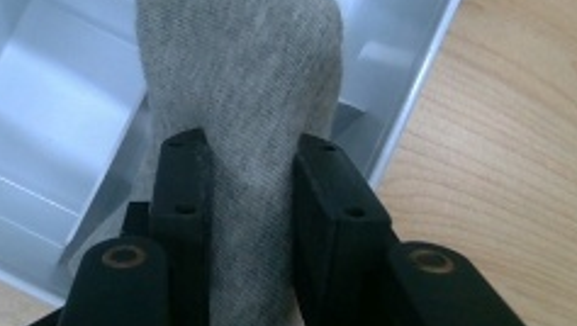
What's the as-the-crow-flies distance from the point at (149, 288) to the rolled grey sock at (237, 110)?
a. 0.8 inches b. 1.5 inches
b.
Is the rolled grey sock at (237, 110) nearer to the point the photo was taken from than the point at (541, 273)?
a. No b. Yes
b.
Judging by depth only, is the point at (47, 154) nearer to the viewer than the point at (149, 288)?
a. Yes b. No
b.
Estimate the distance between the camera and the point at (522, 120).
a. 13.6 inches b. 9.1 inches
b.
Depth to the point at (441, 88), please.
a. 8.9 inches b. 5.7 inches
a.
